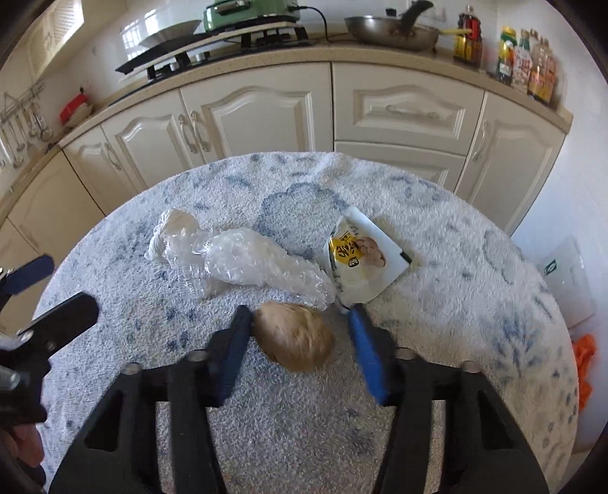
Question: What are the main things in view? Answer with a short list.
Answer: Gripper, round brown object, crumpled clear plastic, small white packet, cloth-covered table, cabinets, stove, pans, bottles

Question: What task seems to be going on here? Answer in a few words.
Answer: Picking up items from a table

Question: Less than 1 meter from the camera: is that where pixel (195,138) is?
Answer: Yes.

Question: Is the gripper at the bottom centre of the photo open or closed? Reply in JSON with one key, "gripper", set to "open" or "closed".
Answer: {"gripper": "open"}

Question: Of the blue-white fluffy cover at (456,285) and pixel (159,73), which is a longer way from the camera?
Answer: Pixel (159,73).

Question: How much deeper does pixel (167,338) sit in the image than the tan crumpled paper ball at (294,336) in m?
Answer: 0.026 meters.

